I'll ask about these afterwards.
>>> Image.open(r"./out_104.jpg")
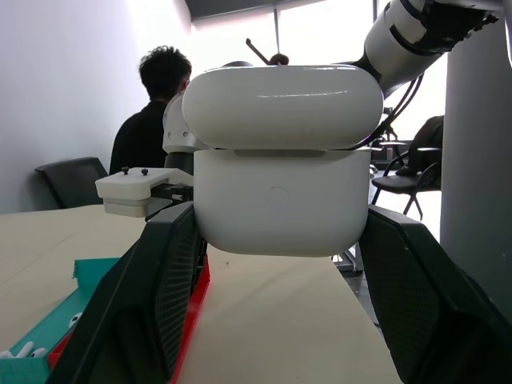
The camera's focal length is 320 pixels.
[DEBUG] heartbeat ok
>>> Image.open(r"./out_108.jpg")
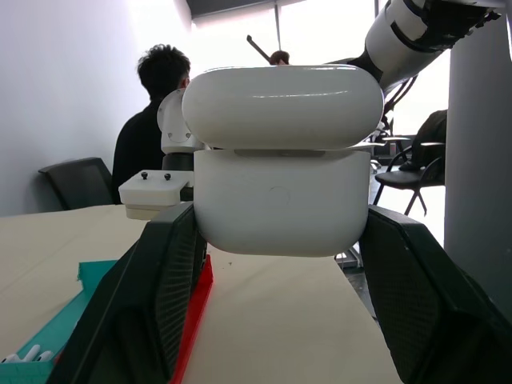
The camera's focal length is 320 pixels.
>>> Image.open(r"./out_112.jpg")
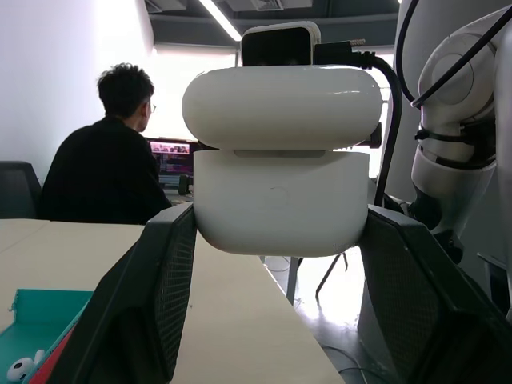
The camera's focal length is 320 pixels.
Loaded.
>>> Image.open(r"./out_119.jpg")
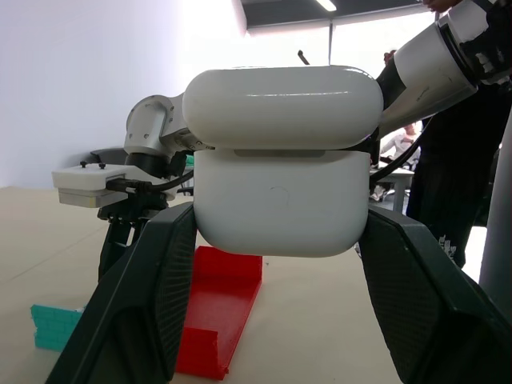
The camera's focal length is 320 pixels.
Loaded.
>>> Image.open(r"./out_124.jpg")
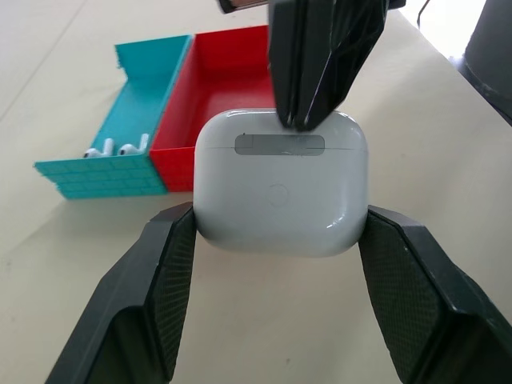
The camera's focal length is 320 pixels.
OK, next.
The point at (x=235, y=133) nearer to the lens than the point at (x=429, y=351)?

No

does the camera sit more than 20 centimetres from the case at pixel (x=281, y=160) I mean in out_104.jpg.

No

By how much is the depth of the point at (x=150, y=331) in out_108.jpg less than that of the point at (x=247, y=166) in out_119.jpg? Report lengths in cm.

2.5 centimetres

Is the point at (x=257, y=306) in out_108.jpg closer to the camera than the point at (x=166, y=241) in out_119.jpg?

No

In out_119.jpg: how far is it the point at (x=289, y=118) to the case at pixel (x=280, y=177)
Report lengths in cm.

1.7 centimetres

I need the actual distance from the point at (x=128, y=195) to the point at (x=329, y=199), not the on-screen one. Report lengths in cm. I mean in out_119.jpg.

22.4 centimetres

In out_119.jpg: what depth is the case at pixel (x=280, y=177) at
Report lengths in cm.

8.5 centimetres

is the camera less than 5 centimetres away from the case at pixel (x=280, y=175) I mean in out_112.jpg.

No

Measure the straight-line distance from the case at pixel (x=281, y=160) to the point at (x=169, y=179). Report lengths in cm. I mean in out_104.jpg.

15.1 centimetres

